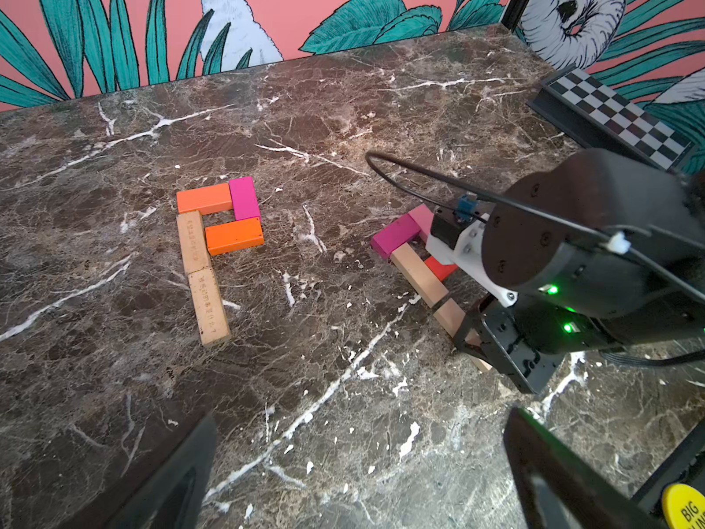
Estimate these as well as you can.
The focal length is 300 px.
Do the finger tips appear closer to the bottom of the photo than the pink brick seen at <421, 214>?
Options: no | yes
yes
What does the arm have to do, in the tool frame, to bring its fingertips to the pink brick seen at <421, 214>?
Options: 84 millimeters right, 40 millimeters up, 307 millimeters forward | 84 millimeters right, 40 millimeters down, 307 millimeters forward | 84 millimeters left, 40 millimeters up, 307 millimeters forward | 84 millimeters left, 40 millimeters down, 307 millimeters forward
84 millimeters right, 40 millimeters down, 307 millimeters forward
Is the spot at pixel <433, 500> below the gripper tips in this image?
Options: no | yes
yes
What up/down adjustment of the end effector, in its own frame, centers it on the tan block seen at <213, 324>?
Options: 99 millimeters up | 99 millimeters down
99 millimeters down
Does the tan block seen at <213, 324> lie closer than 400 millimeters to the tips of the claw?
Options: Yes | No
Yes
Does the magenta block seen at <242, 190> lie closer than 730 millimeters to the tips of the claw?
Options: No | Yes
Yes
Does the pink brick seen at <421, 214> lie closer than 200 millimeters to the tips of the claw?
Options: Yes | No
No
